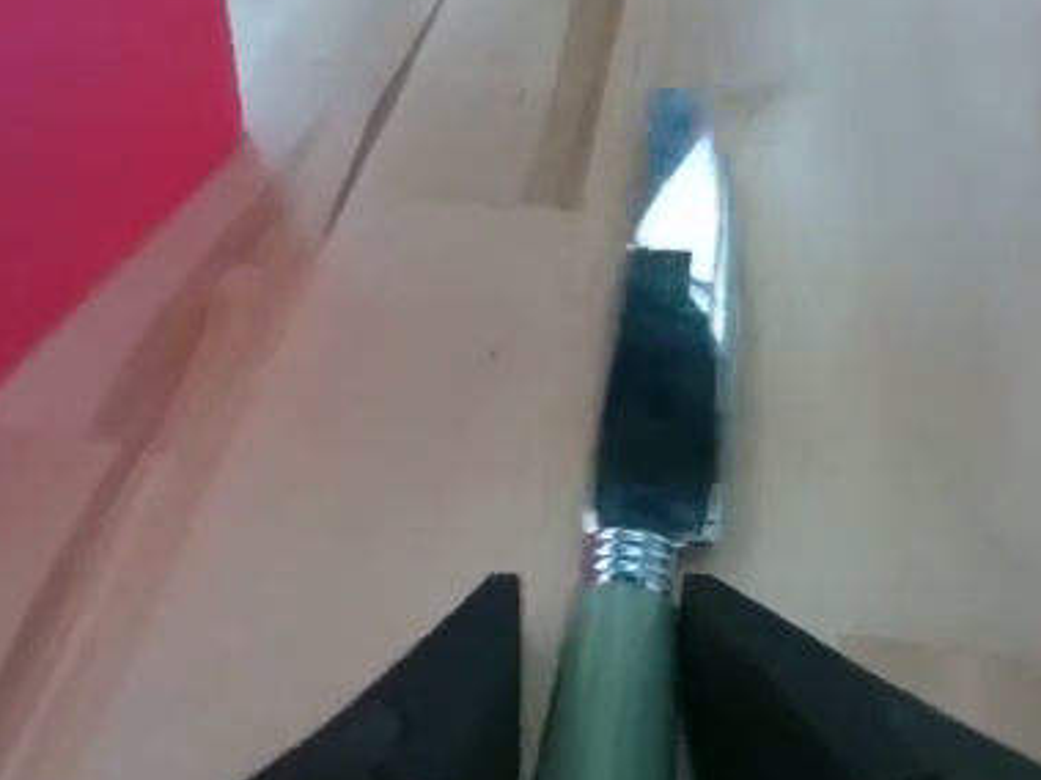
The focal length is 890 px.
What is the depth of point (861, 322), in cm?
10.9
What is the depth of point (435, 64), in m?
0.148
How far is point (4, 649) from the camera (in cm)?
9.0
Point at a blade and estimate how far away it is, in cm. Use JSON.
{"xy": [668, 341], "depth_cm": 10.6}
